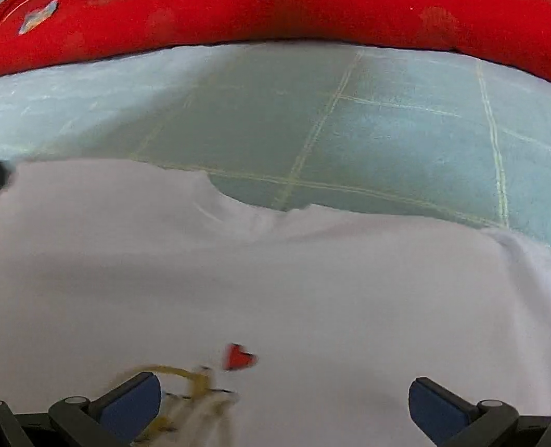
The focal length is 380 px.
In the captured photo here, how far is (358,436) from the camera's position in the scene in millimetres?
144

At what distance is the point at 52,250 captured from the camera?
23.5 cm

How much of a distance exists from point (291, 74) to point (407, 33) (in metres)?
0.169

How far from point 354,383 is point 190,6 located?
557 mm

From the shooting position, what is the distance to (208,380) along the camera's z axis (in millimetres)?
170

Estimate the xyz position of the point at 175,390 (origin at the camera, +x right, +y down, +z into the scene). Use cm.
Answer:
(-4.8, 7.8, 16.8)

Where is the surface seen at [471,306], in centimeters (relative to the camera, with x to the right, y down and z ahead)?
(9.6, 3.8, 17.0)

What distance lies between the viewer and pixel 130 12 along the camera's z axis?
1.779 feet

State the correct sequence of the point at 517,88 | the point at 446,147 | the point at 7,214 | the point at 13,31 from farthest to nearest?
1. the point at 13,31
2. the point at 517,88
3. the point at 446,147
4. the point at 7,214

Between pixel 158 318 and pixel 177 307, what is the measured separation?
12 mm

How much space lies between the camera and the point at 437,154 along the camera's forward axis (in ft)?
0.960

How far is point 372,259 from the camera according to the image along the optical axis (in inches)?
7.40

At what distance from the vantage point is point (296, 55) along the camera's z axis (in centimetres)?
46.1

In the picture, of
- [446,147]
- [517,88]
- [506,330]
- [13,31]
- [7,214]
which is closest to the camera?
[506,330]

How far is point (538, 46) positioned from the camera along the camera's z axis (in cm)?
38.2

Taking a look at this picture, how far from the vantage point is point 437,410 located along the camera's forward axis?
0.319 feet

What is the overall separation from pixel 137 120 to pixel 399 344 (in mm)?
341

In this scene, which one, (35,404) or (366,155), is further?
(366,155)

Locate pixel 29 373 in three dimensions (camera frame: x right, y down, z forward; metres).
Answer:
(-0.145, 0.081, 0.182)

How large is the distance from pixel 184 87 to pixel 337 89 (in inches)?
6.88

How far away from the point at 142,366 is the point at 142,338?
0.054 ft

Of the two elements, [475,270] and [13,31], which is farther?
[13,31]

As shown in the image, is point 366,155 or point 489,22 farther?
point 489,22
